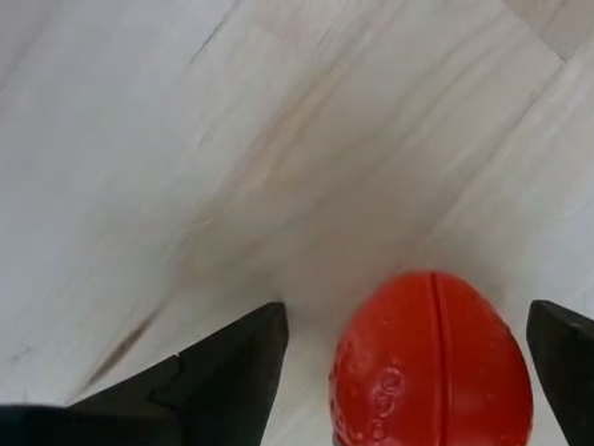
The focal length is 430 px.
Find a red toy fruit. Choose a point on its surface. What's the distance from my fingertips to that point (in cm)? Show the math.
Where the fingertips would meet: pixel (395, 319), depth: about 11.0 cm
Red toy fruit: pixel (429, 374), depth: about 8.4 cm
Forward = object depth - fingertip depth = 8.4 - 11.0 = -2.6 cm
Right of the fingertips: about 0.4 cm
Down from the fingertips: about 0.6 cm
Total distance = sqrt(forward^2 + right^2 + down^2) = sqrt((-2.6)^2 + 0.4^2 + 0.6^2) = 2.7 cm
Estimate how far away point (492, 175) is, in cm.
10.8
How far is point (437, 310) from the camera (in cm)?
9.4
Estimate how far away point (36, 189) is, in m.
0.096
